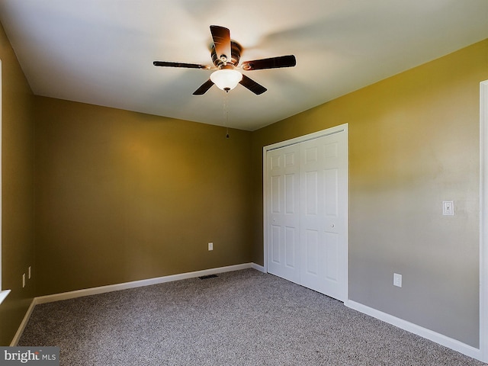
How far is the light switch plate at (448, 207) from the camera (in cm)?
221.3
